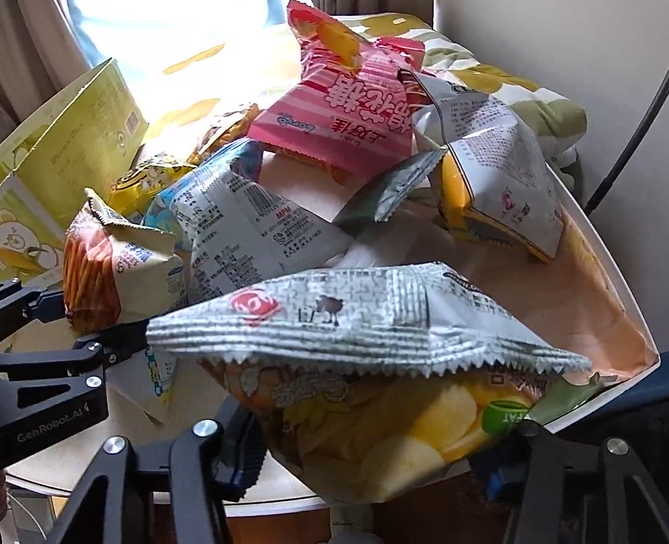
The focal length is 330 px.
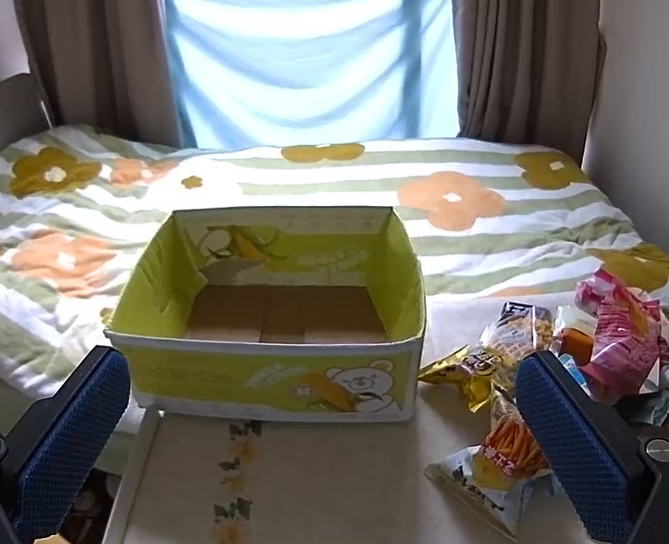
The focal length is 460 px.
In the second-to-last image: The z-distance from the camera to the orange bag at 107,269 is 12 centimeters.
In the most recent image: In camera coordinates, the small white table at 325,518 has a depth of 40 centimeters.
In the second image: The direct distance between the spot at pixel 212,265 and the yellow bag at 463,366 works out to 38 centimeters.
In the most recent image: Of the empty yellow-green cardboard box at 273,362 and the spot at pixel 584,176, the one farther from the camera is the spot at pixel 584,176.
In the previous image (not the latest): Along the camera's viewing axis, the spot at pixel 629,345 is 12 centimeters out.
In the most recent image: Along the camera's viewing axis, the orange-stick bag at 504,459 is 37 centimeters out.
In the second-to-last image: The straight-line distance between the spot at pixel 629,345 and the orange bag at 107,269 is 27 centimeters.
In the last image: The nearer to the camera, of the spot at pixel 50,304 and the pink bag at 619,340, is the pink bag at 619,340.
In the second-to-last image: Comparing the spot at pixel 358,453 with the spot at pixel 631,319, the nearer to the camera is the spot at pixel 358,453.
